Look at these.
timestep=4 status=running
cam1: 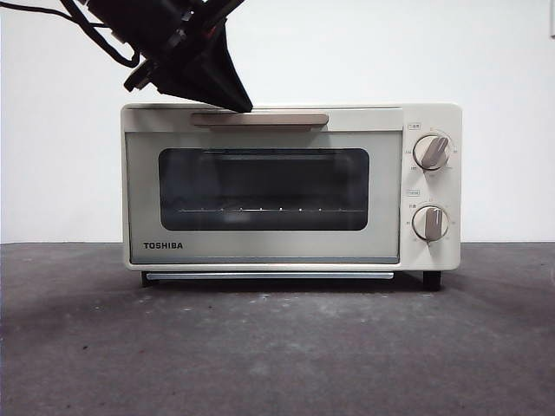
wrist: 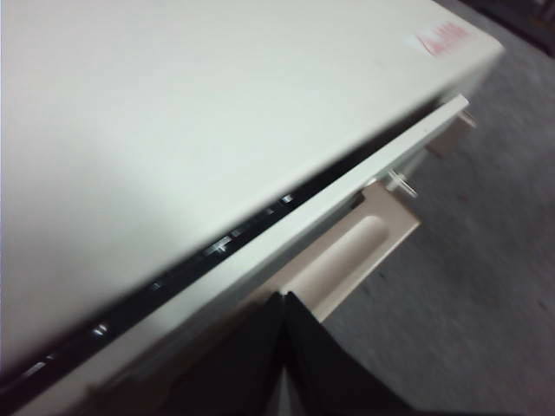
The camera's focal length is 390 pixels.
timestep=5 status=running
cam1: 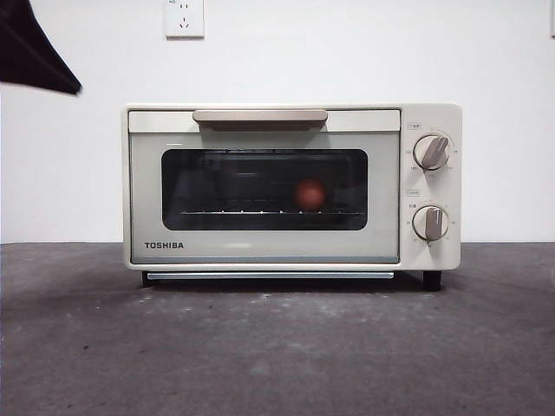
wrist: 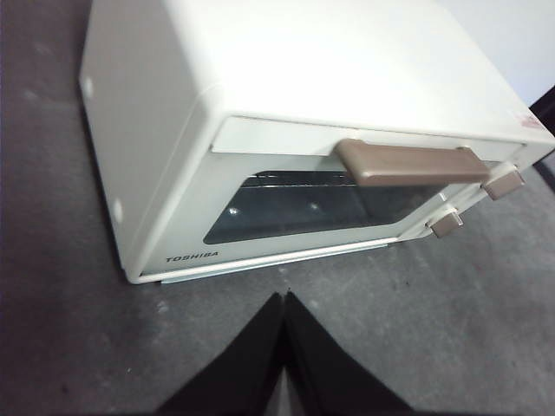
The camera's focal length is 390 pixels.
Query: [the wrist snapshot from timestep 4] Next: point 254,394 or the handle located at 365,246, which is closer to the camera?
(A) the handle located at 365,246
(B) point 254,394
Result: B
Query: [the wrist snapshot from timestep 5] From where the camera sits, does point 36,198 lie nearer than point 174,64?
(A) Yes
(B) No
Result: B
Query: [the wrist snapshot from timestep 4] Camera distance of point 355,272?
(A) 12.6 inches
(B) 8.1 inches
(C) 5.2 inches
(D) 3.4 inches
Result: C
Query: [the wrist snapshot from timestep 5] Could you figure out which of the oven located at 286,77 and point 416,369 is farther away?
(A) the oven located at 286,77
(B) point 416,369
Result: B
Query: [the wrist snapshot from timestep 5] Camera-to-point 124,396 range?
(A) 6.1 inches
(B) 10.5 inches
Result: B
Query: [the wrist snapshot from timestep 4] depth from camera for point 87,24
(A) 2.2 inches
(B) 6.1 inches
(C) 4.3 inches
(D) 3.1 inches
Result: B
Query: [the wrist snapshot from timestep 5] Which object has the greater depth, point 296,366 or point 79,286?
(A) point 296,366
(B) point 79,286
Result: B
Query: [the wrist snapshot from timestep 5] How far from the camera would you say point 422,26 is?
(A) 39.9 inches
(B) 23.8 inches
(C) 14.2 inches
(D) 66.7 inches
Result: C
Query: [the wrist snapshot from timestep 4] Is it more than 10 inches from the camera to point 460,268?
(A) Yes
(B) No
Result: A
